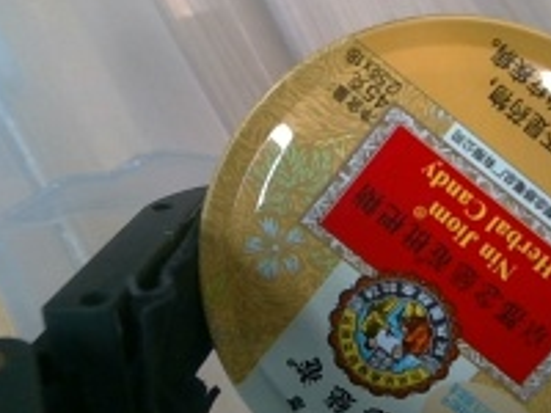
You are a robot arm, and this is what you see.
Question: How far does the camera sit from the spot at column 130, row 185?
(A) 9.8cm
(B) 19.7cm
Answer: B

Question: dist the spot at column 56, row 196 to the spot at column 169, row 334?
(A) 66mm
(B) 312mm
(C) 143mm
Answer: C

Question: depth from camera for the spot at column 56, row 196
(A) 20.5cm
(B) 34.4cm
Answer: A

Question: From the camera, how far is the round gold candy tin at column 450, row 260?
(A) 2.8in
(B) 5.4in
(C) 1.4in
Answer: A

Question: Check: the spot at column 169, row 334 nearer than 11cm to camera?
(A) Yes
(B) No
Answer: A

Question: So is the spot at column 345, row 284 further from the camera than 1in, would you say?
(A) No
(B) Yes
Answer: B

